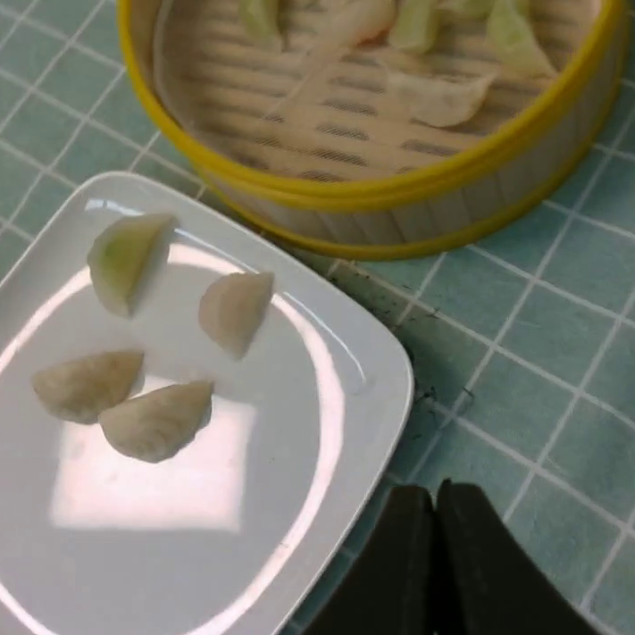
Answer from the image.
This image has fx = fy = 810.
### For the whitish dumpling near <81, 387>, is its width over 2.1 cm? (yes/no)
yes

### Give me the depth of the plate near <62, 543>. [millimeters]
399 mm

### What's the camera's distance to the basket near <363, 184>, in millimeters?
361 mm

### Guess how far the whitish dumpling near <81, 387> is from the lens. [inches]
16.3 in

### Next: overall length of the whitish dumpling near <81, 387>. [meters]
0.052 m

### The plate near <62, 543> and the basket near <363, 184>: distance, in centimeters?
22.9 cm

